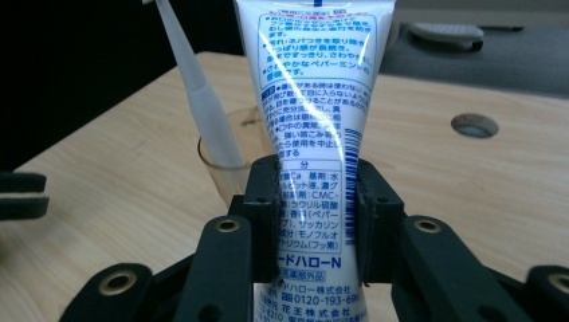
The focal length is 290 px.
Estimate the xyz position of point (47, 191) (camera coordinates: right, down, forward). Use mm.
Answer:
(-312, 40, 382)

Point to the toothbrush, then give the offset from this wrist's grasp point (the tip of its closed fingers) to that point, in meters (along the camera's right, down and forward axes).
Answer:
(195, 87), offset (-0.068, -0.055, 0.081)

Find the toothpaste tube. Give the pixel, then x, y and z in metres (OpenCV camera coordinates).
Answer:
(316, 113), at (0.010, -0.014, 0.089)

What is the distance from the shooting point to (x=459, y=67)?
1.463 m

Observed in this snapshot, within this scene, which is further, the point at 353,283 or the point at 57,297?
the point at 57,297

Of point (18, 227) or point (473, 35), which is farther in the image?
point (473, 35)

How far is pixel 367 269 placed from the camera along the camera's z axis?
7.9 cm

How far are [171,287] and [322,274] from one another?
1.56 inches

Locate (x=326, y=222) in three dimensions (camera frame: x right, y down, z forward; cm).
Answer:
(1.2, 1.7, 8.3)

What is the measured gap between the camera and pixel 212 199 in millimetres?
325

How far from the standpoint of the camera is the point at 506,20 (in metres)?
1.063

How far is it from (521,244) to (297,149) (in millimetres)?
251

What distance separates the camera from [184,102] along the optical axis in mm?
496

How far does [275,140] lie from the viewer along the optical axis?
0.091 m

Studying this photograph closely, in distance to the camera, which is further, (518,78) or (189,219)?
(518,78)

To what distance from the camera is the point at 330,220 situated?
0.274ft

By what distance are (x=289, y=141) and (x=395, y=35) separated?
1931 mm

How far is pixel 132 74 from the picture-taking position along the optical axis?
135.1 cm

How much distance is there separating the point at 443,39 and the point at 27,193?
71.86 inches
